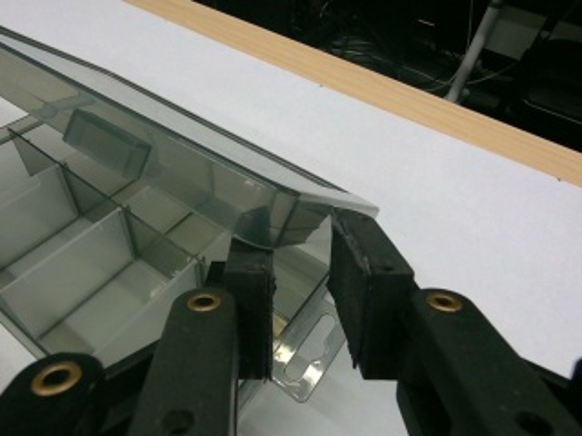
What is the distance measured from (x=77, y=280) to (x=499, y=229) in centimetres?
24.5

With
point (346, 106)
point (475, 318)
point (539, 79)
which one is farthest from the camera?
point (539, 79)

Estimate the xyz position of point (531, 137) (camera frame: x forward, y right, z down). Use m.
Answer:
(0.377, 0.222, -0.075)

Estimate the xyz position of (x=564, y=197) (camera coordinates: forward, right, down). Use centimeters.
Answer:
(28.2, 18.8, -1.4)

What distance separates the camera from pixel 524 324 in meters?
0.21

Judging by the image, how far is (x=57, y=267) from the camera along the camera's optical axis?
0.543 feet

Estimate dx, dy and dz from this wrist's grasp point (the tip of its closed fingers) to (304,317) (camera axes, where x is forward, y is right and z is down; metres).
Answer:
(0.044, 0.003, 0.033)

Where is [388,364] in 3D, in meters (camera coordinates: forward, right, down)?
(0.077, 0.019, 0.028)

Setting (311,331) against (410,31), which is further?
(410,31)

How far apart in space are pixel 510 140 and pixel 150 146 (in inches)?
14.56

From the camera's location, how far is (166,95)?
1.053 feet

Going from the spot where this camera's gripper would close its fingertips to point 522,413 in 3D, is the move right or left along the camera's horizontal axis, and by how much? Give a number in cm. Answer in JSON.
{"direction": "right", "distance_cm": 2.5}

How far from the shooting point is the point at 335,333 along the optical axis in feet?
0.53

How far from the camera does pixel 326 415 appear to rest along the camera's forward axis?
0.17m

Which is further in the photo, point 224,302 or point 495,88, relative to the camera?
point 495,88

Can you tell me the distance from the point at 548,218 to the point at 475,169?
5.6 cm

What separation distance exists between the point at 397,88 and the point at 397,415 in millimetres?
329

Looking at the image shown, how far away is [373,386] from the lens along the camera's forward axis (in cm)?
18.2

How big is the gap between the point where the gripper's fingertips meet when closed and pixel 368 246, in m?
0.03

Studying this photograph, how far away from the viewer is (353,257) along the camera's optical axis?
8.1 centimetres

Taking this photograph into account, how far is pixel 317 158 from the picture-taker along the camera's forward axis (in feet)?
0.94

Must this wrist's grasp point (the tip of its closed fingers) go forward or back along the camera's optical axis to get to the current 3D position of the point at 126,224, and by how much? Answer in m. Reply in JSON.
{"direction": "forward", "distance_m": 0.076}

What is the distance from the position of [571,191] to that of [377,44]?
1.70 m

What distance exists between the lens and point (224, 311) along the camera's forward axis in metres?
0.07

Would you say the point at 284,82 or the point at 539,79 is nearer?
the point at 284,82

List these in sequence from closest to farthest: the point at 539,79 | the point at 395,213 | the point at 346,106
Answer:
the point at 395,213 < the point at 346,106 < the point at 539,79

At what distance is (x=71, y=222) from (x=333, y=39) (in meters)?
1.82
